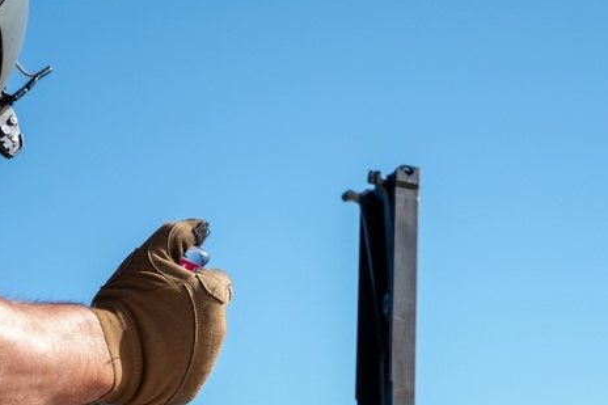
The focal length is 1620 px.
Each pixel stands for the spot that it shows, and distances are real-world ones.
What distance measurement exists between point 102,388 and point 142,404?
164 millimetres

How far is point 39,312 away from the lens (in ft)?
10.1

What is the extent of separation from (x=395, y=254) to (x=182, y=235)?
2296mm

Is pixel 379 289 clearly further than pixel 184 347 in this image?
Yes

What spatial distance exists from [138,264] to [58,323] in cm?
41

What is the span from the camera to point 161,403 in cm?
338

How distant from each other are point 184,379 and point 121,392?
0.43ft

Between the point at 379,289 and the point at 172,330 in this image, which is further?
the point at 379,289

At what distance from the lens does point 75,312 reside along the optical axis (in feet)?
10.5

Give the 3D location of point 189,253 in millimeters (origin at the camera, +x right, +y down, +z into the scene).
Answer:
(-250, 111, 3534)

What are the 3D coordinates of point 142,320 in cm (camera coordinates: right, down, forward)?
(-34, 25, 337)

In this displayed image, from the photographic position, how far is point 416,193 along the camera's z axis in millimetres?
5884

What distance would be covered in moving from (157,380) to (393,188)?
2622 mm

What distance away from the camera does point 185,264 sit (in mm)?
3536

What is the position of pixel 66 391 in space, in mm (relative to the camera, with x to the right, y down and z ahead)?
(-454, 360, 3098)

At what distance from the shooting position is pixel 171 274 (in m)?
3.42

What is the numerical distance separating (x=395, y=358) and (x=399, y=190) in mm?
611

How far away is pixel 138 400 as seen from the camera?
11.1 ft

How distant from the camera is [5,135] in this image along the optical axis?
528cm

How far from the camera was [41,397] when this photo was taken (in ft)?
9.93
